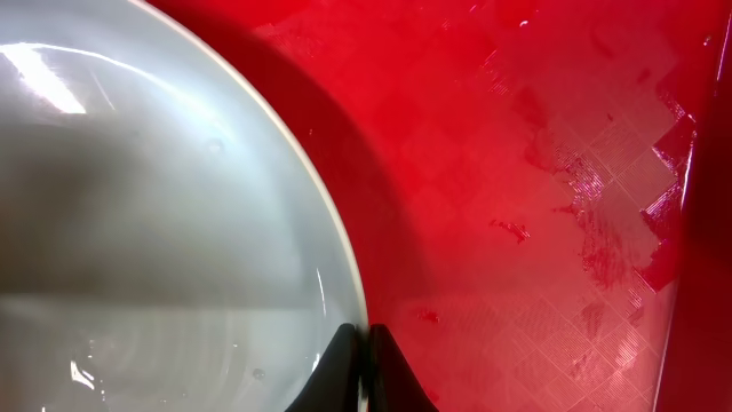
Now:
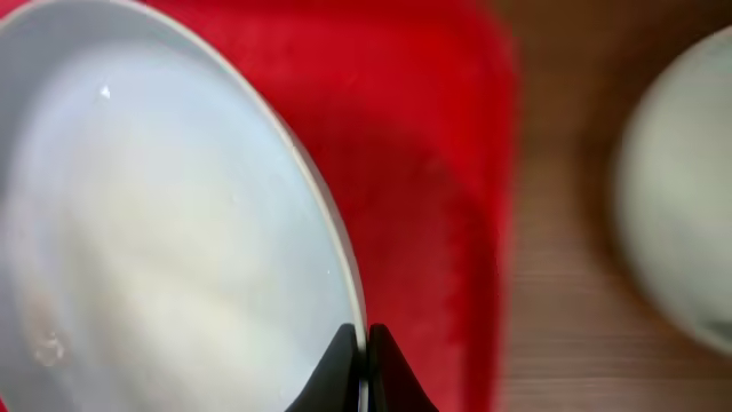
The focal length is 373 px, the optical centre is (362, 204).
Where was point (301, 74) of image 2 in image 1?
out of view
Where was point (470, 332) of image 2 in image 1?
[681, 265]
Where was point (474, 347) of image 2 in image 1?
[684, 290]
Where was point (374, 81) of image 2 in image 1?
out of view
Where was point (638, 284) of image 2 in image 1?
out of view
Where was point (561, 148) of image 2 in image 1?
out of view
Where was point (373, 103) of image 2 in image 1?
out of view
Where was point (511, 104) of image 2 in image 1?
out of view
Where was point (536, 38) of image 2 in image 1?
out of view
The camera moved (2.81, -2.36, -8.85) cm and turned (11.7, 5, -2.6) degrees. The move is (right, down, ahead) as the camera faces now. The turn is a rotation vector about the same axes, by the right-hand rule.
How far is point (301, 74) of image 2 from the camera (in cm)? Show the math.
Match in image 1: out of view, so can't triangulate
Depth ≈ 19.5 cm
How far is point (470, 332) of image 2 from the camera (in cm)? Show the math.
Match in image 1: (681, 265)
Lens distortion: small
Corrected for the turn = (681, 265) rotated by (-11.7, -5, 2.6) degrees = (640, 354)
Parallax in x = 640 - 470 = 170 px
Pixels from centre = 640 - 362 = 278 px
Depth = (focal length * move right - pixels from centre * move ahead) / parallax = (373 * 2.81 - 278 * (-8.85)) / 170 = (1048.13 - (-2460.3)) / 170 = 3508.43 / 170 = 20.6 cm
